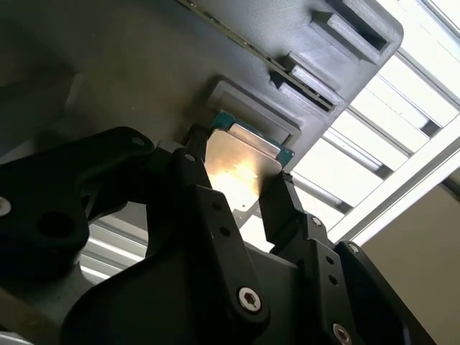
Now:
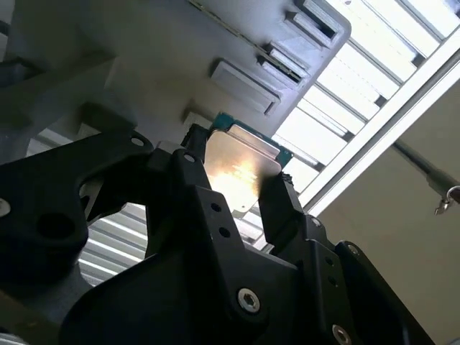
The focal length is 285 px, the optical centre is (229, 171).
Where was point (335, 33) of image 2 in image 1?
[387, 43]
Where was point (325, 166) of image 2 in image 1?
[352, 207]
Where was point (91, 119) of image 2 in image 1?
hidden
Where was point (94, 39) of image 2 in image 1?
[45, 49]
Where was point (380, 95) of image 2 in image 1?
[431, 121]
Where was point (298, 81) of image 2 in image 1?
[328, 110]
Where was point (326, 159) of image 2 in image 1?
[355, 201]
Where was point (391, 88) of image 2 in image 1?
[447, 112]
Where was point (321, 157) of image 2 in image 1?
[349, 197]
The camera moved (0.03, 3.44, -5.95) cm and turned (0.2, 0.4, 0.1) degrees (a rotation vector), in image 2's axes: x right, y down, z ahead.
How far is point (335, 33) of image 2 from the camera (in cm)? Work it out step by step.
Match in image 1: (387, 43)
Lens distortion: small
Without the rotation = (387, 43) rotated by (-0.2, -0.4, -0.1) degrees = (384, 44)
Shift in x = 384 - 335 = 49 px
Pixels from centre = 384 - 229 = 155 px
Depth = (focal length * move right - pixels from centre * move ahead) / shift = (285 * 0.03 - 155 * (-5.95)) / 49 = (8.55 - (-922.25)) / 49 = 930.8 / 49 = 19.0 cm
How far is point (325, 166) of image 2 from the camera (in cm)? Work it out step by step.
Match in image 1: (352, 207)
Lens distortion: small
Without the rotation = (352, 207) rotated by (-0.2, -0.4, -0.1) degrees = (350, 208)
Shift in y = 208 - 166 = 42 px
Pixels from centre = 208 - 171 = 37 px
Depth = (focal length * move down - pixels from centre * move ahead) / shift = (285 * 3.44 - 37 * (-5.95)) / 42 = (980.4 - (-220.15)) / 42 = 1200.55 / 42 = 28.6 cm
